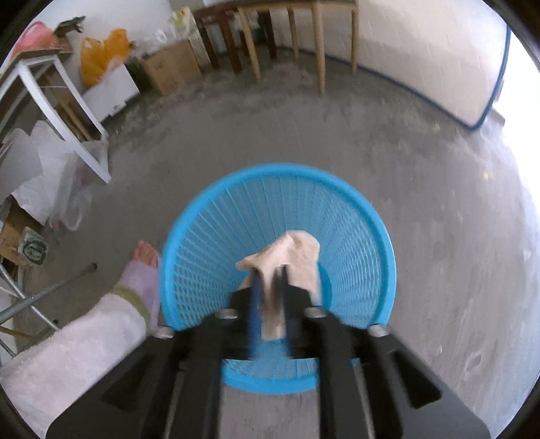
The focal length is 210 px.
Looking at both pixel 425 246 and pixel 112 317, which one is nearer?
pixel 112 317

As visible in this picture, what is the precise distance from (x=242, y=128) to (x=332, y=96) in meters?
0.380

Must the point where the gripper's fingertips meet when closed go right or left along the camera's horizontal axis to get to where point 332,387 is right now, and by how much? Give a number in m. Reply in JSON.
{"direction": "right", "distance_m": 0.017}

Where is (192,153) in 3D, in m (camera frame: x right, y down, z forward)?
(-0.249, -0.232, 0.632)

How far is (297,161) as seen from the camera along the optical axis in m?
0.538

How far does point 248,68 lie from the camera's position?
0.922m

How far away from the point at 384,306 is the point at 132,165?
2.931ft

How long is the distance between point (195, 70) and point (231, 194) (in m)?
1.216

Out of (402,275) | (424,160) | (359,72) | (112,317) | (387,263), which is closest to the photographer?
(387,263)

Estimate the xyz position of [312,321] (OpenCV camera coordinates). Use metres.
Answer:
(0.018, 0.039, 0.074)

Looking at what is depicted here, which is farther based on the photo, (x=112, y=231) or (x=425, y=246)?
(x=112, y=231)

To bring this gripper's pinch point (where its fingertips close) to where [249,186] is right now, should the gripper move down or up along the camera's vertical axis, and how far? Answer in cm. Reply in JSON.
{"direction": "up", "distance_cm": 8.2}

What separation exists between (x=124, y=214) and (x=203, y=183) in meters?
0.306

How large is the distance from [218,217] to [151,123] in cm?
90.3

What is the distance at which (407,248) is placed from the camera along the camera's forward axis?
0.382 metres

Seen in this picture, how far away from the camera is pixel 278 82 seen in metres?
0.781

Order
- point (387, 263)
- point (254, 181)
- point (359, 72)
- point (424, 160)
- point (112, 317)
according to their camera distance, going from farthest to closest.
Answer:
point (359, 72)
point (424, 160)
point (112, 317)
point (254, 181)
point (387, 263)

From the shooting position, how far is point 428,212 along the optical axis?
1.332ft

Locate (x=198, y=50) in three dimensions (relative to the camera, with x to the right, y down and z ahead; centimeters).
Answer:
(-45.8, -115.3, 97.0)

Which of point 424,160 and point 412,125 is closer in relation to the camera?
point 424,160

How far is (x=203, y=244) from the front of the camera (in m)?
0.261

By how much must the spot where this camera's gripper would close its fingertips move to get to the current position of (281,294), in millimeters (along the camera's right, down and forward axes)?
(6, -1, -31)

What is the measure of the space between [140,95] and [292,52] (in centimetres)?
111.2

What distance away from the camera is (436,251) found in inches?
14.23

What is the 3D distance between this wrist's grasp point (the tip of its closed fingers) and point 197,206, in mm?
148

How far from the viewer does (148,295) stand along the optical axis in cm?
40.4

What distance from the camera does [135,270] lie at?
42.1 centimetres
